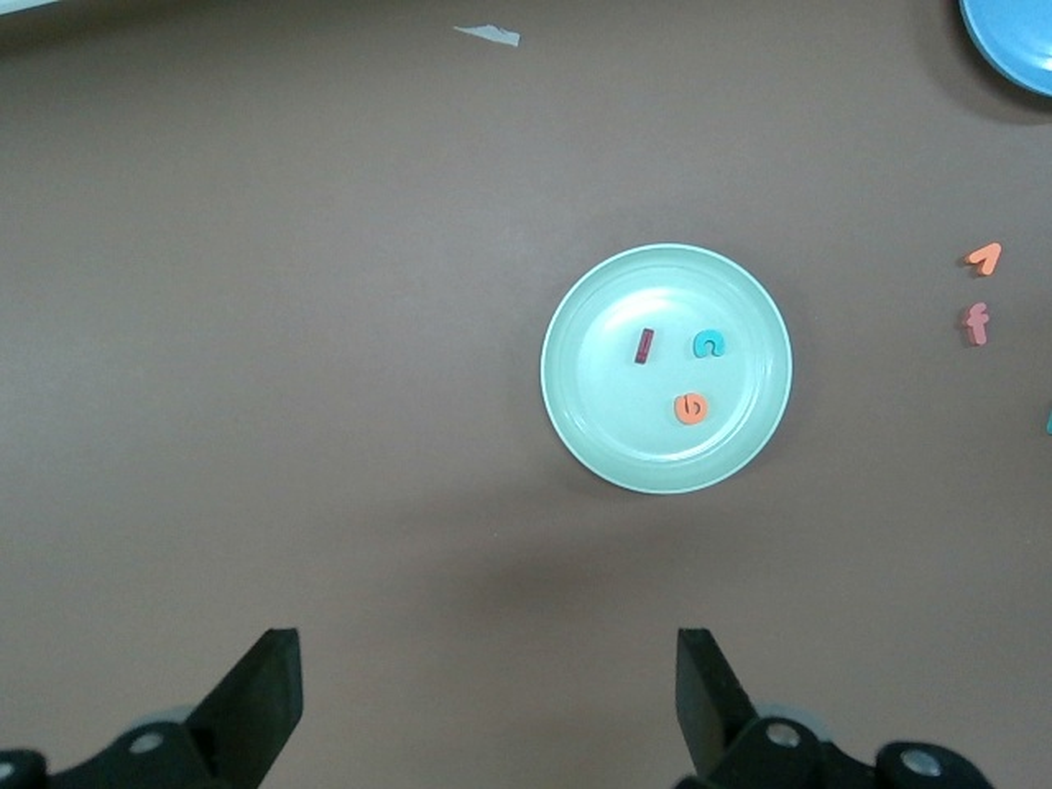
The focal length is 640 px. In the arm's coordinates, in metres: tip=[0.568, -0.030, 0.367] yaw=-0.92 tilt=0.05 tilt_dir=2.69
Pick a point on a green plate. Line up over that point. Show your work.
Green plate: at (658, 457)
Spot straight below the gripper: (541, 426)
Error right in the picture ~ 0.096 m
Error up in the picture ~ -0.026 m
Picture right, in the arm's axes = (cos(yaw), sin(yaw)) = (cos(-0.92), sin(-0.92)) = (0.606, -0.796)
Picture up, in the arm's axes = (-sin(yaw), cos(yaw)) = (0.796, 0.606)
Move = error right * picture right + error up * picture up = 0.096 * (0.606, -0.796) + (-0.026) * (0.796, 0.606) = (0.037, -0.092) m
Target = tip + move = (0.568, -0.030) + (0.037, -0.092) = (0.605, -0.122) m
Distance to move = sqrt(0.037**2 + (-0.092)**2) = 0.099 m
Lined up already (within 0.02 m)? 0.099 >= 0.02, so no
